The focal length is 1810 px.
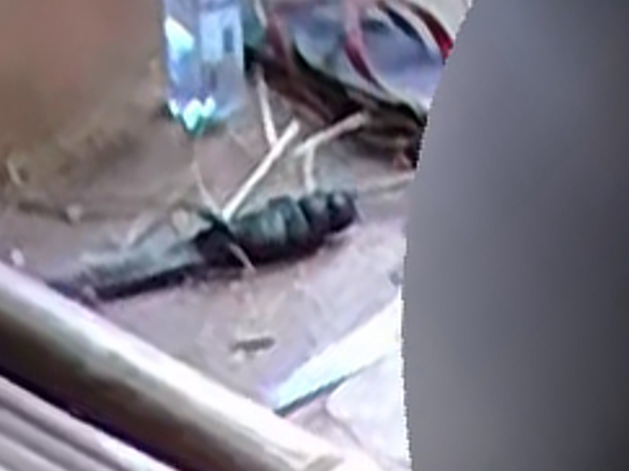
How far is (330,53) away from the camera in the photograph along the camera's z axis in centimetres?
162.3

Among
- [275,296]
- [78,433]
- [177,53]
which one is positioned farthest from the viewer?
[177,53]

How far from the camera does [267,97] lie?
1.60m

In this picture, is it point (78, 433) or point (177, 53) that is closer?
point (78, 433)

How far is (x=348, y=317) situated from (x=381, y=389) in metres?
0.08

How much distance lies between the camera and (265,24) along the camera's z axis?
1.61 metres

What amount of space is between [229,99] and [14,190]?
0.735 feet

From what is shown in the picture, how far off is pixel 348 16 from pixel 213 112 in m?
0.18

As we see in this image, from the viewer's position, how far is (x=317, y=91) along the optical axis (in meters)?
1.58

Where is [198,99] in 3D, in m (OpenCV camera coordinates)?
(-0.102, -0.119, 1.589)

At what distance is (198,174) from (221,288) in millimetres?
159

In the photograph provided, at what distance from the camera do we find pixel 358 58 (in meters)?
1.62

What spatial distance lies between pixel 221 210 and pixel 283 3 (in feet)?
0.85

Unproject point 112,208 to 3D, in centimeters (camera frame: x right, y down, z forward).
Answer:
(-16.3, -2.2, 145.1)

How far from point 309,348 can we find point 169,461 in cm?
57.9

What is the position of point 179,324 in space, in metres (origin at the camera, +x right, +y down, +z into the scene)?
(-0.101, 0.067, 1.349)

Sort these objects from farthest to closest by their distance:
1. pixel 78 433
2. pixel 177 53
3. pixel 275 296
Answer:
pixel 177 53
pixel 275 296
pixel 78 433

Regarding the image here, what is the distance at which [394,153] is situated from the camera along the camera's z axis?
5.073ft

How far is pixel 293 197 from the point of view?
1469 millimetres

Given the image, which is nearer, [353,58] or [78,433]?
[78,433]

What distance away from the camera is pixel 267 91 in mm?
1602

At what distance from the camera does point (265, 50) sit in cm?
161.9

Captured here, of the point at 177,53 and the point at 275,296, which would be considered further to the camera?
the point at 177,53
